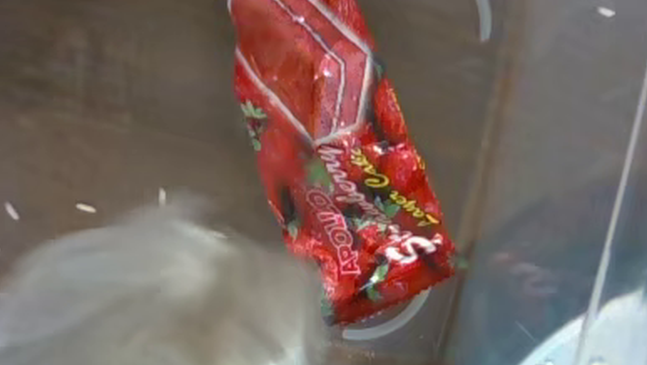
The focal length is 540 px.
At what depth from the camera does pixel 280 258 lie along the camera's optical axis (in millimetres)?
200

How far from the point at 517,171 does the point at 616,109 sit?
4.7 cm

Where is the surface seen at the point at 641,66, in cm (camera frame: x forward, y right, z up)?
(20.4, 12.5, 4.6)

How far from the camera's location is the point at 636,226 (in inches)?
7.91

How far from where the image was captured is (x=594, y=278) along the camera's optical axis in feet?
0.659

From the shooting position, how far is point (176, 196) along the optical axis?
202 mm

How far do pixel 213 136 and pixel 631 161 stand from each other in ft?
0.526

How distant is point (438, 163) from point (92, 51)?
131 mm

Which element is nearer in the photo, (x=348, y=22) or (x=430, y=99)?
(x=348, y=22)

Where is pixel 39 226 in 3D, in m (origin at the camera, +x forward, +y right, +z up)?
(0.201, -0.100, -0.016)

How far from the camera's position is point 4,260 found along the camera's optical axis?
20.1 centimetres

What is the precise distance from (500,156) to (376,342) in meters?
0.085

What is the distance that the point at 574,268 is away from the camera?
0.662 ft

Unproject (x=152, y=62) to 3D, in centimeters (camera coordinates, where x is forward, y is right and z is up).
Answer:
(20.3, -6.0, 4.2)

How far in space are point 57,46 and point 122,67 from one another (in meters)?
0.023

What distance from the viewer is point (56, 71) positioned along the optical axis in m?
0.203

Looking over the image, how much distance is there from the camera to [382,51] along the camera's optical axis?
204 mm

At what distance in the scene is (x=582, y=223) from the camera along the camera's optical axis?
0.202m

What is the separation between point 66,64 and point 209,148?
5.7cm
